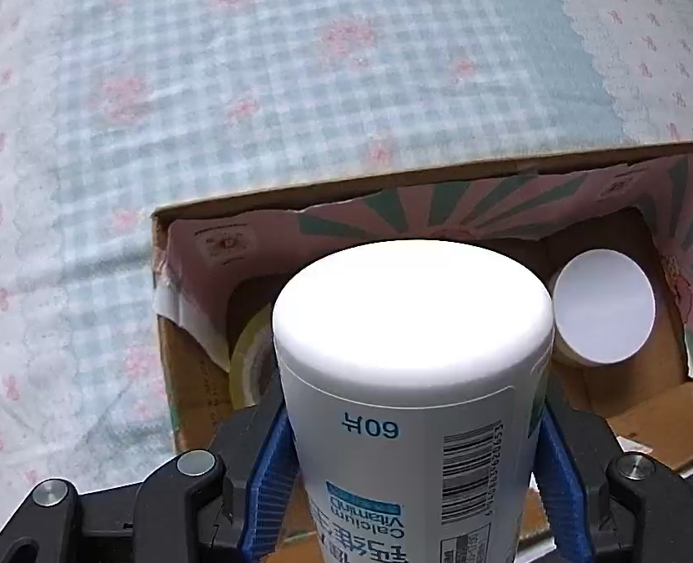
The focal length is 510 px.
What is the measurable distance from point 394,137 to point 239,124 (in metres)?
0.096

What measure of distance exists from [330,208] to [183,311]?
0.263 ft

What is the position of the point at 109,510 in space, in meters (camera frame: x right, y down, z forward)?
(-0.042, 0.040, 0.076)

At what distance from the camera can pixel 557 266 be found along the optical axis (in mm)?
289

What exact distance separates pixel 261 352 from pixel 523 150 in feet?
0.679

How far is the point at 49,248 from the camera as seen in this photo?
27.3cm

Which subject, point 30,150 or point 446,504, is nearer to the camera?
point 446,504

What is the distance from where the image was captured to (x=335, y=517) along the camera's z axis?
0.317ft

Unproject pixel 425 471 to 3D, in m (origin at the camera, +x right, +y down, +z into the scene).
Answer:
(0.012, 0.032, 0.081)

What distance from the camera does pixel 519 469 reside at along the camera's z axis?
0.293 feet

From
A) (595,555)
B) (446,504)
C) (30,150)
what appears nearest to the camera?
(595,555)

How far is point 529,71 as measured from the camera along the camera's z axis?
1.072 feet

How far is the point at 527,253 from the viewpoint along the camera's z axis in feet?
0.952

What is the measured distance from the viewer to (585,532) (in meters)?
0.064

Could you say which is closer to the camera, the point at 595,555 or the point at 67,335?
the point at 595,555

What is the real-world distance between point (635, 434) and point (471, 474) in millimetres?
221

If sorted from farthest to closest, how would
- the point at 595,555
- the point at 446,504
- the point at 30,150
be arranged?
the point at 30,150, the point at 446,504, the point at 595,555

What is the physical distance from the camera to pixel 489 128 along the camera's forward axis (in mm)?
312

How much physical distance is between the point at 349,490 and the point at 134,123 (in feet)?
0.925

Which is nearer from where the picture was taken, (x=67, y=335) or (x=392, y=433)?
(x=392, y=433)

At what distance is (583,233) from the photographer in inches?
11.56

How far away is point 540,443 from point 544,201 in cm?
18.7

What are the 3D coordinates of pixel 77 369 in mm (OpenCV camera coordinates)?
(-153, 51, 258)
